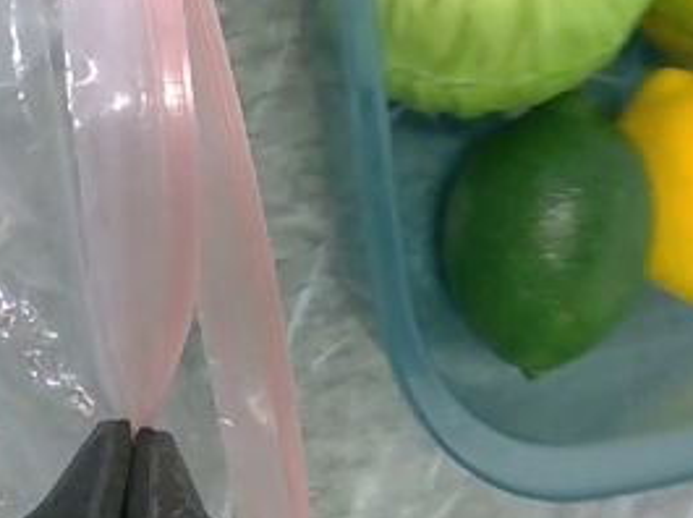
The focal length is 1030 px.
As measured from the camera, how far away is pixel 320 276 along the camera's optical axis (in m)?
0.354

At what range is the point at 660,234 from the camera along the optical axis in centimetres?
37.1

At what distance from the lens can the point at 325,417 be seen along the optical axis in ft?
1.181

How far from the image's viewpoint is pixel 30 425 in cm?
30.1

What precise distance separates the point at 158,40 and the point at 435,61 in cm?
15.7

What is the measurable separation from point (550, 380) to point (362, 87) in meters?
0.186

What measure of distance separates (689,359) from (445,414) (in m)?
0.196

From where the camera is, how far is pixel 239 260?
0.164 metres

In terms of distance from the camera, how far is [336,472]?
0.364m

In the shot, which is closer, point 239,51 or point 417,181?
point 239,51

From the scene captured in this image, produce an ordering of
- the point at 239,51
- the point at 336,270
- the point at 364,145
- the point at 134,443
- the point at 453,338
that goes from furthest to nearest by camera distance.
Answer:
the point at 453,338
the point at 336,270
the point at 239,51
the point at 364,145
the point at 134,443

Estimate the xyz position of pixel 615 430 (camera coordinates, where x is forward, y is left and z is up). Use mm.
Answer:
(431, -107, -70)

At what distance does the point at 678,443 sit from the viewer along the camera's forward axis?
33.5 centimetres

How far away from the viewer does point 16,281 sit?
29.7 cm

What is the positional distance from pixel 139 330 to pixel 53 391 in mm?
168

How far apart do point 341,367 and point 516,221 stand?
0.080m

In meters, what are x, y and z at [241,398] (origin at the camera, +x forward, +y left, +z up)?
(0.166, 0.017, -0.023)

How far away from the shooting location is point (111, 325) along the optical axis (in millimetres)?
153

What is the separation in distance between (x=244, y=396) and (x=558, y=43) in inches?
6.62

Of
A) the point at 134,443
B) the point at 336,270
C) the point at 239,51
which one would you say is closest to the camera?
the point at 134,443

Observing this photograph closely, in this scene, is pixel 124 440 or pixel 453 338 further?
pixel 453 338

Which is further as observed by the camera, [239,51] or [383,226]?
[239,51]

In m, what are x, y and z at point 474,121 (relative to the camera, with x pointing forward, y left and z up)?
(0.376, -0.044, 0.048)
